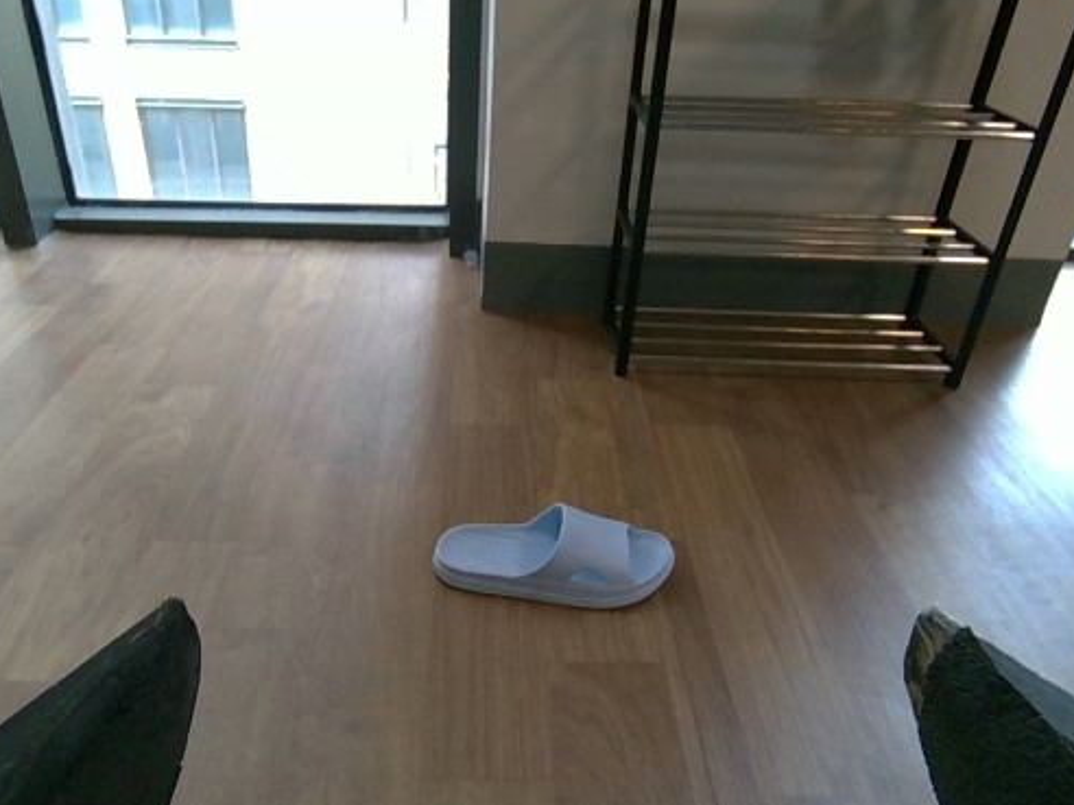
**Question:** The pale blue slide sandal @ 577,557 — how long is it? A rough figure will do. Spell it out.
**Answer:** nine inches

**Question:** Camera distance of the pale blue slide sandal @ 577,557? A rough figure will do. Spell it out.
**Answer:** thirty-two inches

